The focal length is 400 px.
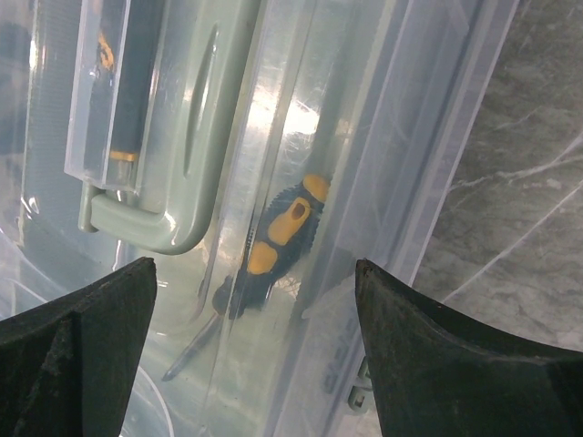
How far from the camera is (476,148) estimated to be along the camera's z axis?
286 millimetres

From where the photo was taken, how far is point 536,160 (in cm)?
27.3

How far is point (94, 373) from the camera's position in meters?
0.10

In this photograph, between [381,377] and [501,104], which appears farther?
[501,104]

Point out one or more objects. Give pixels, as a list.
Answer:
- black-and-yellow screwdriver [281, 232]

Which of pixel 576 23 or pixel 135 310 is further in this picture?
pixel 576 23

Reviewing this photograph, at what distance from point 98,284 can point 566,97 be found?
293mm

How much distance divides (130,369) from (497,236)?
0.26 m

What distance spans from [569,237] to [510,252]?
3.6 centimetres

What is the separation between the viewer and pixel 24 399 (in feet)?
0.22

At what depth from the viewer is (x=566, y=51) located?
258 mm

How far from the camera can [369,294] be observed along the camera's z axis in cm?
12.6

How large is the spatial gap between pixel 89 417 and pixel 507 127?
291 millimetres

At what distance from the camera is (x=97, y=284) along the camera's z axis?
0.11 metres

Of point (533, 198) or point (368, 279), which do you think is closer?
point (368, 279)

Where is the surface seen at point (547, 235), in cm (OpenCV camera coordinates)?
(17.3, 1.1, 27.7)

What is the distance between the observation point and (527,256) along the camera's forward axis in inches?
11.14

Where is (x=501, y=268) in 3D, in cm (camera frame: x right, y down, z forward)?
(15.0, 3.6, 29.1)
